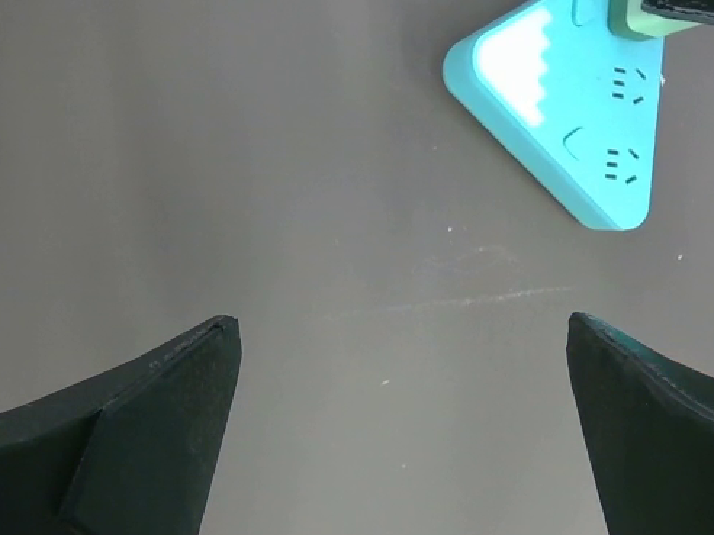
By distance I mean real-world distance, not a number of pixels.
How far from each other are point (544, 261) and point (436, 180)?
0.264 feet

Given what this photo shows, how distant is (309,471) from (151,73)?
0.227 meters

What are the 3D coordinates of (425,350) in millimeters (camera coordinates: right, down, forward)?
(39, 47, 321)

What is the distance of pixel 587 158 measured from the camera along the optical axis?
279 mm

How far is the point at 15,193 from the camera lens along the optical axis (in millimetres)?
285

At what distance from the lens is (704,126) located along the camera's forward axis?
0.325 meters

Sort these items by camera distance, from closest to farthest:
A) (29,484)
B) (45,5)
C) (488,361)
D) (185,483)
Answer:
(29,484) → (185,483) → (45,5) → (488,361)

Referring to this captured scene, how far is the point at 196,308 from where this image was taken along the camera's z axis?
30.2cm

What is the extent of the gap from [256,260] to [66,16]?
0.148 meters

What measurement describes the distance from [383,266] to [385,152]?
61 mm

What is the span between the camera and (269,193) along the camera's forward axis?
30.0cm

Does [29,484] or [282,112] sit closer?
[29,484]

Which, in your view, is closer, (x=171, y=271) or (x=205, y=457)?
(x=205, y=457)

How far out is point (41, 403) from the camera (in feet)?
0.309

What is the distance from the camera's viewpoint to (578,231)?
0.323 meters

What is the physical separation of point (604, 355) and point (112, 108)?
26.0cm

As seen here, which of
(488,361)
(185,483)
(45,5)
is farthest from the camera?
(488,361)

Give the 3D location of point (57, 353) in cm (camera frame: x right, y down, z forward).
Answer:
(-15.1, 4.3, 29.7)

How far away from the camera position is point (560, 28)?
0.265m

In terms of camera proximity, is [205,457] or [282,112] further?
[282,112]

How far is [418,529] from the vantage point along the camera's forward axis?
0.334 m

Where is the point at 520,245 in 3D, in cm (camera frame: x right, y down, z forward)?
(9.4, -1.3, 32.0)

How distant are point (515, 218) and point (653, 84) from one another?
100 mm
